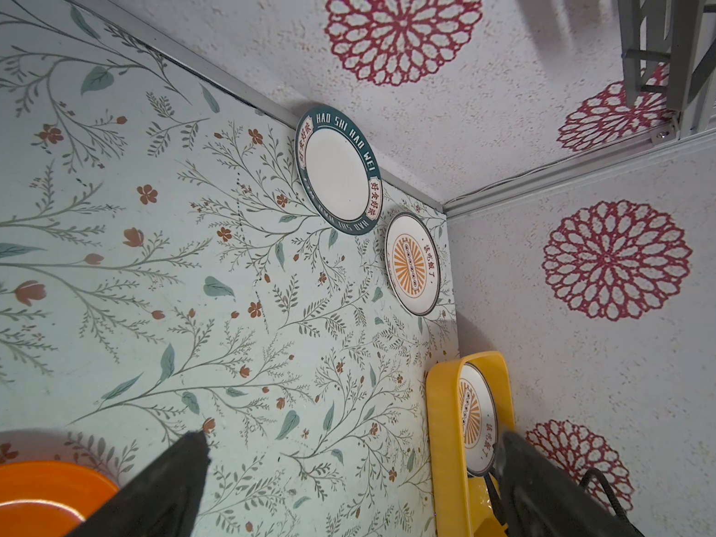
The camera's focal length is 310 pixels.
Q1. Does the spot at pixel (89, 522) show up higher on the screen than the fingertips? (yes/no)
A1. No

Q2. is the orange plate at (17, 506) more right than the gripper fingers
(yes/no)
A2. No

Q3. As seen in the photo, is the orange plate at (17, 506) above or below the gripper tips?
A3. Below

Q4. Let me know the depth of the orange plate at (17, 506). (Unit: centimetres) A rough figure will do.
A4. 19 cm

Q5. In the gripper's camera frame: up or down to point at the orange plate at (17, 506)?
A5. Down

